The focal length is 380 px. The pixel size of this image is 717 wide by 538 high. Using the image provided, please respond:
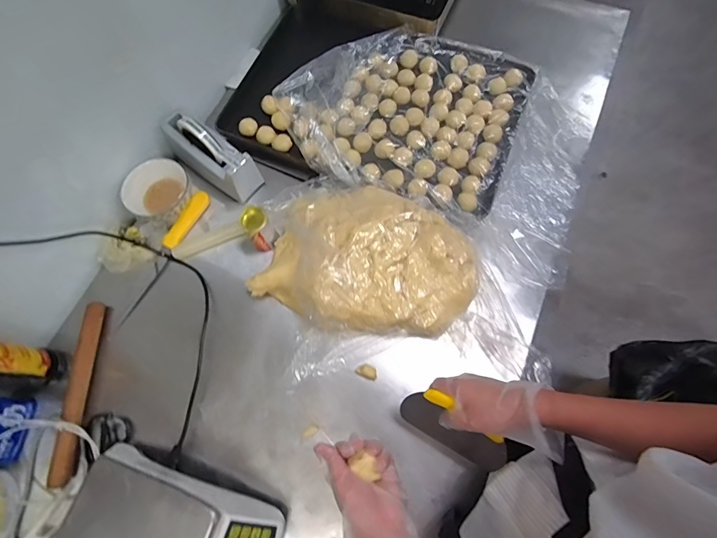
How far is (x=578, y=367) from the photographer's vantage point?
4.804 ft

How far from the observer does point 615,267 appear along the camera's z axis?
1527 millimetres

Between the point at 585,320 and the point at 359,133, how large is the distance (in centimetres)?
123.5

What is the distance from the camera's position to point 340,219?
68.7 centimetres

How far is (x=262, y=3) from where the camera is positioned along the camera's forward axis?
3.107 feet

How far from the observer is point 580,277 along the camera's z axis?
1522 mm

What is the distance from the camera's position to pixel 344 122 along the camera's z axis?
0.820 metres

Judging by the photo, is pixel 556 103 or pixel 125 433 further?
pixel 556 103

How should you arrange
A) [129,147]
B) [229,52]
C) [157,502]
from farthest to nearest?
[229,52]
[129,147]
[157,502]

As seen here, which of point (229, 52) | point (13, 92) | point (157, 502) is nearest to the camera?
point (157, 502)

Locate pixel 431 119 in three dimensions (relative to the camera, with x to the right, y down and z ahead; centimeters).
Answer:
(15.7, -31.9, 81.3)

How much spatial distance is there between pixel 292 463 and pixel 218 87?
832mm

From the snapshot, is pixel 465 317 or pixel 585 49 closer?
pixel 465 317

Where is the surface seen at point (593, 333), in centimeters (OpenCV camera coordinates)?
(93.0, 25.2, 149.5)

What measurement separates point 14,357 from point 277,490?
475 millimetres

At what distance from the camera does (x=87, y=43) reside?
2.204ft

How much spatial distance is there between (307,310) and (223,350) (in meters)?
0.185

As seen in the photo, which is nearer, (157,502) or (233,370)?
(157,502)

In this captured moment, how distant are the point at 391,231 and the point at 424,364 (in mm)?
241

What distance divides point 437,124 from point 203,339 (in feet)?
2.102

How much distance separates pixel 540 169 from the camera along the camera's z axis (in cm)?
79.9

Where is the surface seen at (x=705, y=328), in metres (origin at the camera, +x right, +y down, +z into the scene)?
(1.344, 0.229, 1.455)

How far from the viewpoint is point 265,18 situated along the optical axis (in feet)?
3.166
